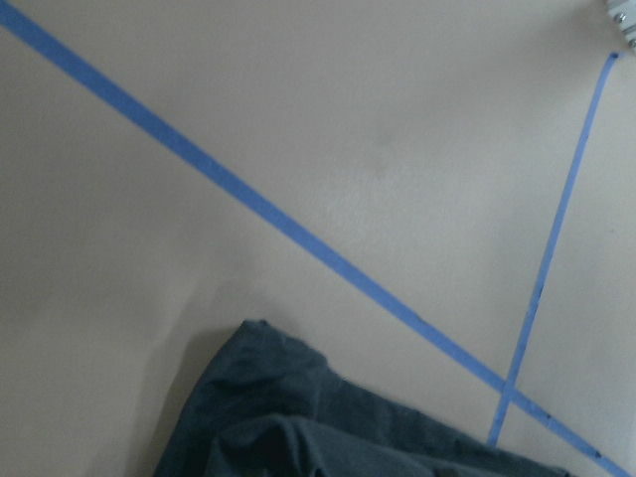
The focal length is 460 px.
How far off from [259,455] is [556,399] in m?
0.257

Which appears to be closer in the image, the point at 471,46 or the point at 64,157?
the point at 64,157

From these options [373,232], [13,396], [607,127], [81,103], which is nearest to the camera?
[13,396]

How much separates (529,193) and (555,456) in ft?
0.670

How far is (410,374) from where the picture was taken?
0.943 feet

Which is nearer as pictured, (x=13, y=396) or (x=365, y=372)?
(x=13, y=396)

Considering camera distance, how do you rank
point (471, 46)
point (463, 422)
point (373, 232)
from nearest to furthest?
point (373, 232) < point (463, 422) < point (471, 46)

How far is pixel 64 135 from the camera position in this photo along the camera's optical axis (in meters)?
0.203

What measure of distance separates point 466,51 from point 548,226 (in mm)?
153

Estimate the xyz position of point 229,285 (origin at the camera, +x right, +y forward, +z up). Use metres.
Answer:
(-0.045, 0.234, -0.022)

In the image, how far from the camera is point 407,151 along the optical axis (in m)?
0.304

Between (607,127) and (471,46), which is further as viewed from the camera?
(607,127)

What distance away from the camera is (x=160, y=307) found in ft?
0.709

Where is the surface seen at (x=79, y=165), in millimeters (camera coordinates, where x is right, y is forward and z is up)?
(-106, 205, 34)

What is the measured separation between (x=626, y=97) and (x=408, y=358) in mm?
375

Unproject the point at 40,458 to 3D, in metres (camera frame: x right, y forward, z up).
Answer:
(-0.113, 0.186, -0.088)

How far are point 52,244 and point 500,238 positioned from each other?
28.8cm

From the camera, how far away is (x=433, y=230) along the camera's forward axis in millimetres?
309

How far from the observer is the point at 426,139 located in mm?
314

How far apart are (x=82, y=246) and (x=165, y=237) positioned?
3.5 centimetres

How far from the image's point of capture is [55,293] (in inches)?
7.70

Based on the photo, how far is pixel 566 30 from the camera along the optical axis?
416 millimetres

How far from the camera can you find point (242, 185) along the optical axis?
0.796 ft
